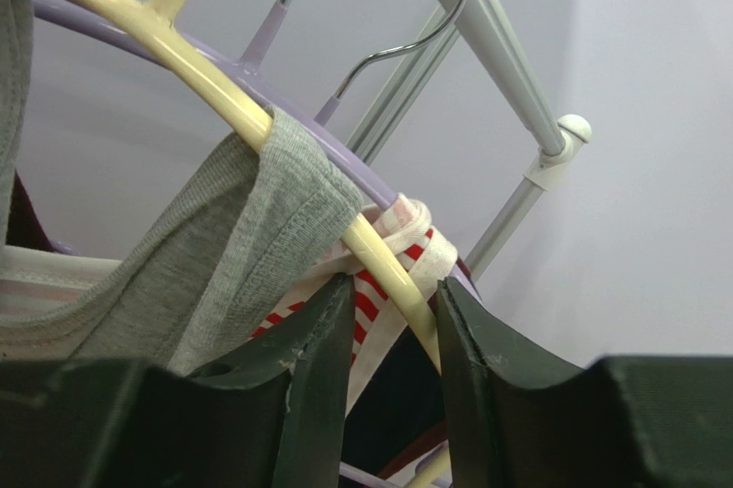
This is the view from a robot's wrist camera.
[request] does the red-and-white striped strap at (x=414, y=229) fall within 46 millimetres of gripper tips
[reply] yes
